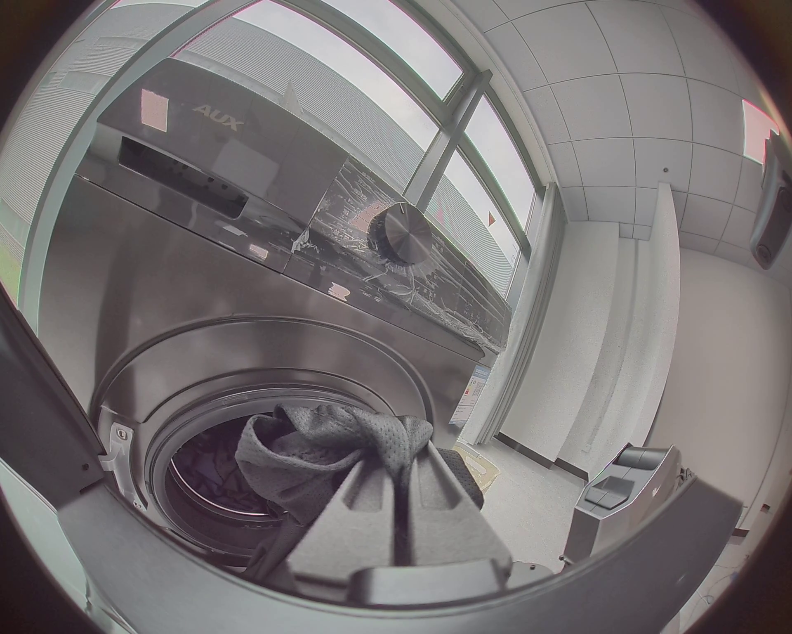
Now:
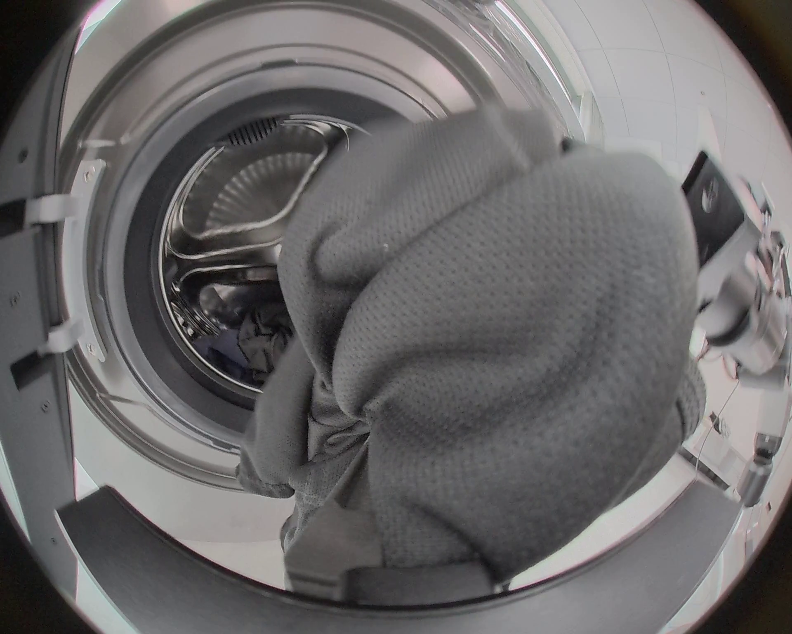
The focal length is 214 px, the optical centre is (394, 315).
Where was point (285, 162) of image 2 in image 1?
hidden
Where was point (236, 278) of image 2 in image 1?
hidden
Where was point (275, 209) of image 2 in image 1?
hidden
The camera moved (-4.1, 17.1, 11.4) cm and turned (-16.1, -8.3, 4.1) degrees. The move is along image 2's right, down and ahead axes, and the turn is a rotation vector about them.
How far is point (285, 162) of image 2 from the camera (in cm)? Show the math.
Match in image 1: hidden, so can't triangulate
Depth by eye ≈ 29.6 cm
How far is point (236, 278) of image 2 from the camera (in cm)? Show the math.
Match in image 1: hidden, so can't triangulate
Depth by eye ≈ 33.4 cm
